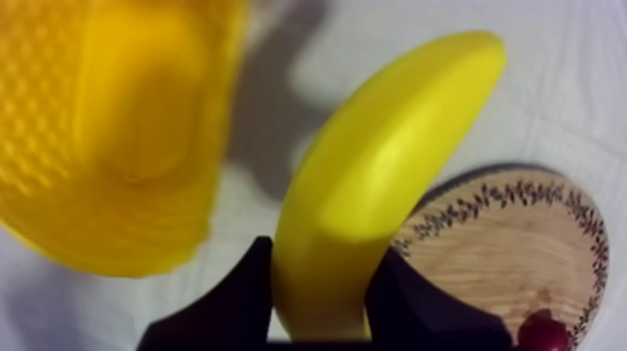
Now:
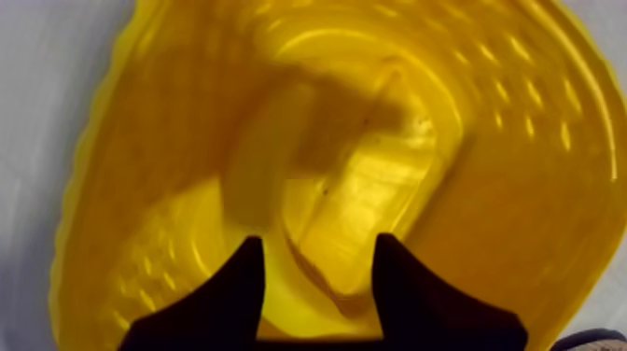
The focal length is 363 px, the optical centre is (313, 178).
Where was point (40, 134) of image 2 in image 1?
out of view
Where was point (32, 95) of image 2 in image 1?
out of view
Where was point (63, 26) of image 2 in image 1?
out of view
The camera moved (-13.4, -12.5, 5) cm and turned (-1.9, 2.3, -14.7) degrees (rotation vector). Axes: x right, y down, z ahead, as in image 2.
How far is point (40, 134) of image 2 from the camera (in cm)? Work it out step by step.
In image 1: out of view, so can't triangulate
Estimated depth ≈ 19.4 cm
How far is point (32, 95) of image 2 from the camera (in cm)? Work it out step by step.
In image 1: out of view, so can't triangulate
Estimated depth ≈ 18.6 cm
